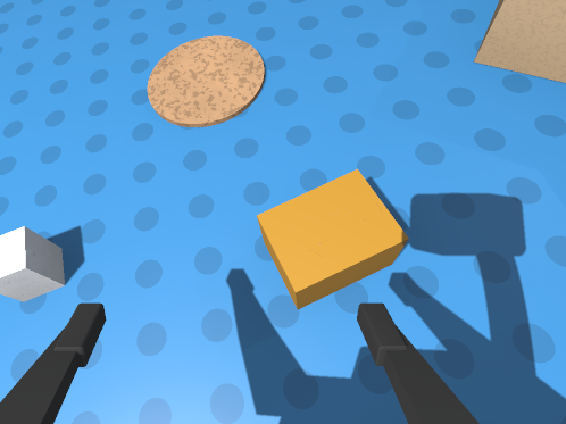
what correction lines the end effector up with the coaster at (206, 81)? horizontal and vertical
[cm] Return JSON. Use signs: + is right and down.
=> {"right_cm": -1.9, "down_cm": -4.4}
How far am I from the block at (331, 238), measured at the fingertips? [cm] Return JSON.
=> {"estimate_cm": 7.0}
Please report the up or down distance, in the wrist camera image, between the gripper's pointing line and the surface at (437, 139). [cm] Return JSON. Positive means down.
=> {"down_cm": -1.9}
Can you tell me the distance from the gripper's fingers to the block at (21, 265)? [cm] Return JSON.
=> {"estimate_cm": 13.2}
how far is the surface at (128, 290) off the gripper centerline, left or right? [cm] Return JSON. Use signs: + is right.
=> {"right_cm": -5.9}
